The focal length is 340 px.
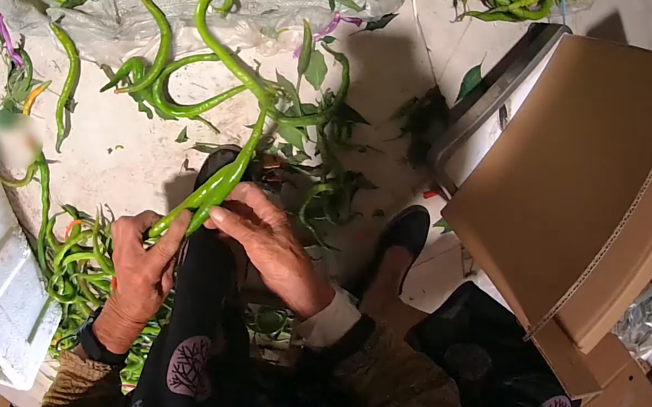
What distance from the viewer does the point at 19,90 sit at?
34.1 centimetres

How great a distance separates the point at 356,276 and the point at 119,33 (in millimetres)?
568

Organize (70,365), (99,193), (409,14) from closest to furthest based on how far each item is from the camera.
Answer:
(70,365)
(409,14)
(99,193)

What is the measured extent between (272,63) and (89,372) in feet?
1.52

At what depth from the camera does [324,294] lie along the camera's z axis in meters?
0.33

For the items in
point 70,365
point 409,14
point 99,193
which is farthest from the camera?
point 99,193

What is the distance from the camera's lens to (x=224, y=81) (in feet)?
1.37

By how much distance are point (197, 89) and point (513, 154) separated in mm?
438

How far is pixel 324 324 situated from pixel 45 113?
494 millimetres

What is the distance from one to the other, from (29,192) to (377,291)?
0.64m

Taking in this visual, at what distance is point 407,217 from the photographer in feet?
1.94

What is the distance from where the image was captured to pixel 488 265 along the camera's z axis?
14.29 inches

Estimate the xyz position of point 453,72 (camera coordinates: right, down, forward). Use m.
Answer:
(0.205, -0.197, 0.476)

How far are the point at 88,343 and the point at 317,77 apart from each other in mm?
457

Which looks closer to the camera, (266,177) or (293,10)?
(293,10)

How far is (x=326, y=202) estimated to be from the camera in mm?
521

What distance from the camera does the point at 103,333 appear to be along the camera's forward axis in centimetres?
31.5

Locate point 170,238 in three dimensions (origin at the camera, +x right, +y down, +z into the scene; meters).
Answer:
(-0.160, 0.039, 0.326)

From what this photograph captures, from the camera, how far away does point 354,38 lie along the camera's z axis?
1.386 ft

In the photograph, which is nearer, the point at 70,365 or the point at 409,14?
the point at 70,365

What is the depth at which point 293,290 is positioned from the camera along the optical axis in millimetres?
327

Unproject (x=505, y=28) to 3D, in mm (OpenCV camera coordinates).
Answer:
(314, -277, 457)

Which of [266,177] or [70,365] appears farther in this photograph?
[266,177]
